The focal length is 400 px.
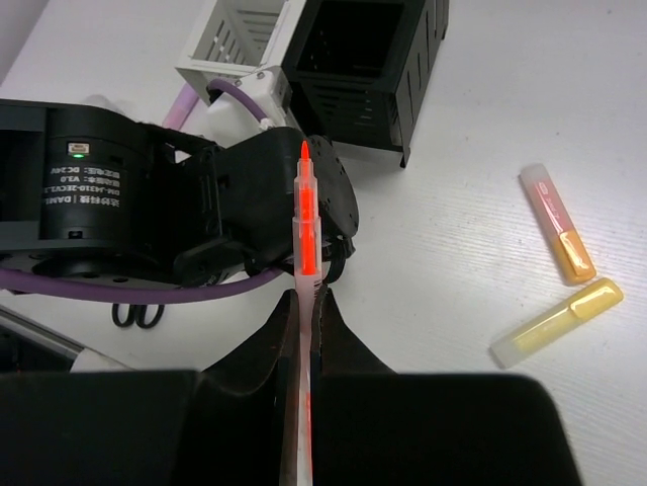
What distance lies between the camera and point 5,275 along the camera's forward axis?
149 mm

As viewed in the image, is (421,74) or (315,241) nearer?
(315,241)

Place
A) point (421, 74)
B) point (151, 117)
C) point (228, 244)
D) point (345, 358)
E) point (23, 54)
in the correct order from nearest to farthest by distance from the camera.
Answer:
1. point (345, 358)
2. point (228, 244)
3. point (421, 74)
4. point (151, 117)
5. point (23, 54)

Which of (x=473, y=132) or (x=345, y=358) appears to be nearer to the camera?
(x=345, y=358)

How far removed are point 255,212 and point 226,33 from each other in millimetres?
311

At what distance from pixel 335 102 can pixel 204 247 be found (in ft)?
0.751

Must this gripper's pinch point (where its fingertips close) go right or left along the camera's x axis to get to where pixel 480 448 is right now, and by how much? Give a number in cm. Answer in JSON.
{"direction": "right", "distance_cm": 1.7}

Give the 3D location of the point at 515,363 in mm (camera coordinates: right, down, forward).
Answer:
(167, 104, 350)

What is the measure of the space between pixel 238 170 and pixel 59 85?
0.590 m

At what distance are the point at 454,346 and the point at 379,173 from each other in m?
0.194

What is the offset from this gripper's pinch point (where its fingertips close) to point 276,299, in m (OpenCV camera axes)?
(-0.047, 0.037, 0.275)

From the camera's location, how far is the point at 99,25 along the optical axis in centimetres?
61.8

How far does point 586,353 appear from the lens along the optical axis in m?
0.341

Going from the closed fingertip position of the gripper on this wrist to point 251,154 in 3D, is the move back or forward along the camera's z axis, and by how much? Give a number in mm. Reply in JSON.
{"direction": "forward", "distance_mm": 39}

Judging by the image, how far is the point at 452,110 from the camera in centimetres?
43.5

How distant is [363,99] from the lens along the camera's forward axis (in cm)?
34.2

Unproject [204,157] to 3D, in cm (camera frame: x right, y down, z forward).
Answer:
(-6.1, -4.5, 20.3)

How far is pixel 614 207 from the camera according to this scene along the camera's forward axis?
0.368m

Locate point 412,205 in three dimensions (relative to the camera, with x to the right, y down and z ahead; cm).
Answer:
(9.1, -4.2, 41.6)

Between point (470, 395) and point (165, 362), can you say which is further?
point (165, 362)

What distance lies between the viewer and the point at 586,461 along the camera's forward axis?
0.321m

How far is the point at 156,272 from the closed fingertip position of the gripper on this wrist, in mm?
79

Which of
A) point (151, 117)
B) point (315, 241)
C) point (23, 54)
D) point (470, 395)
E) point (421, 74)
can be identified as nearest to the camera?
point (470, 395)

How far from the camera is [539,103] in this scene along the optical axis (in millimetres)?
413

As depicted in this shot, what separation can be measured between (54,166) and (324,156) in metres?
0.114

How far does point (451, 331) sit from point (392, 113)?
206 mm

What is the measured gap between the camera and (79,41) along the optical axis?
2.037ft
